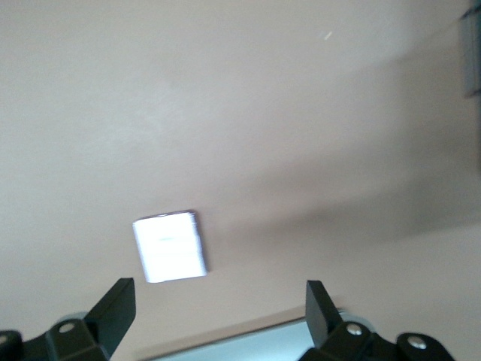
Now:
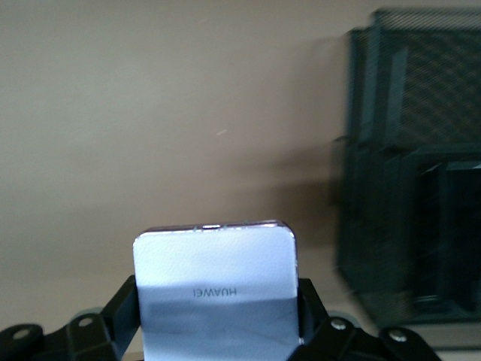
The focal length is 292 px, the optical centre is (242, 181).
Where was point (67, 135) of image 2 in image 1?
[157, 75]
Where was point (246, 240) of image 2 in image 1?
out of view
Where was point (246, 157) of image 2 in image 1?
[357, 60]
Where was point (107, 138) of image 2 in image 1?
[200, 70]
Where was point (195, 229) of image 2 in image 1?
moved
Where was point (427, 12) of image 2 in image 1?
out of view
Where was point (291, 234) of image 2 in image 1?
moved
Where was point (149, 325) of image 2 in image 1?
moved
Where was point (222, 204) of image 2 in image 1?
[337, 120]
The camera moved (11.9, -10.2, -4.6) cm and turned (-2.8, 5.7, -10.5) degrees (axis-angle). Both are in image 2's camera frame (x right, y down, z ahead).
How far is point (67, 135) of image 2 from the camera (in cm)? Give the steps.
Same point in image 1: (157, 75)
Lens distortion: small
Corrected for the turn = (157, 75) rotated by (2.8, -5.7, 10.5) degrees = (146, 38)
Disparity in y = 38 - 135 = -97 px
Pixels from centre = 38 - 181 = -143 px
Depth = (focal length * move down - pixels from centre * move ahead) / disparity = (292 * (-10.2) - (-143) * (-4.6)) / (-97) = (-2978.4 - 657.8) / (-97) = -3636.2 / (-97) = 37.5 cm
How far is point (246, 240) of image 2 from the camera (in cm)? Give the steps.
Same point in image 1: out of view, so can't triangulate
Estimated depth ≈ 12.7 cm
